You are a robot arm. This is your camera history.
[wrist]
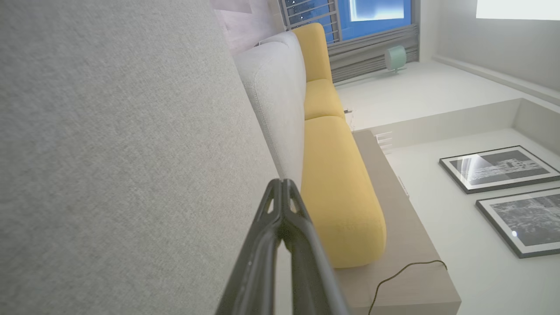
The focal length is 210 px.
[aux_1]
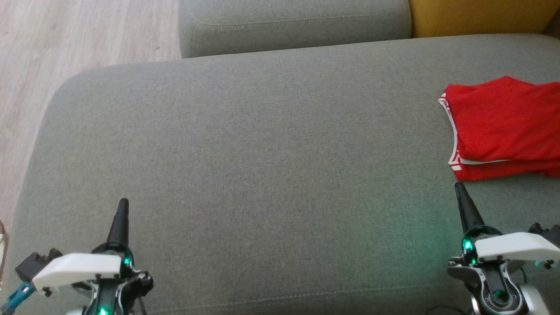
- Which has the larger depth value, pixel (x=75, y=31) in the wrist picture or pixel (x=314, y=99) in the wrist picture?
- Pixel (x=314, y=99) in the wrist picture
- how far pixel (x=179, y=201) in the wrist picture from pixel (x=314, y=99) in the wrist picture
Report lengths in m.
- 2.08 m
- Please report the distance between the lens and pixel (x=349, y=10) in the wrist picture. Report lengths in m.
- 3.22 m
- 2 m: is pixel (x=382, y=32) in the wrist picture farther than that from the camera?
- Yes
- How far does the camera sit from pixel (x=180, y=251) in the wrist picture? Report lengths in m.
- 0.18 m
